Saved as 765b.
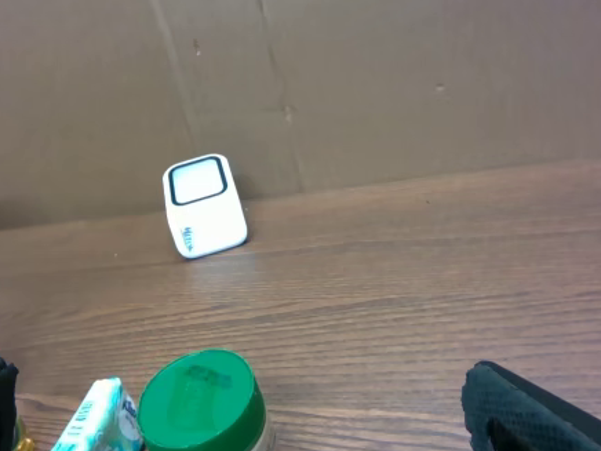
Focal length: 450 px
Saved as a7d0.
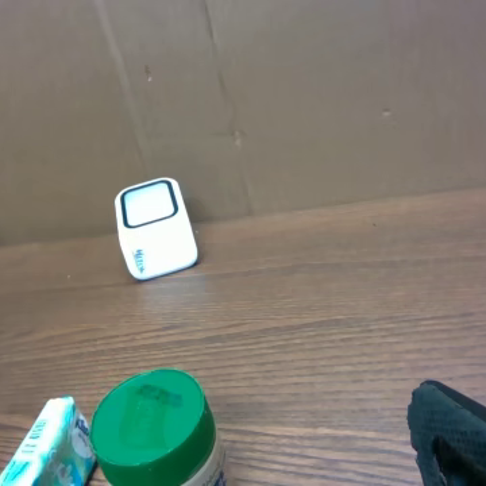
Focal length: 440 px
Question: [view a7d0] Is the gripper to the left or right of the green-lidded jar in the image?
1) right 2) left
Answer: 1

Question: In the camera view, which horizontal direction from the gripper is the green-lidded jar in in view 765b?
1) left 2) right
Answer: 1

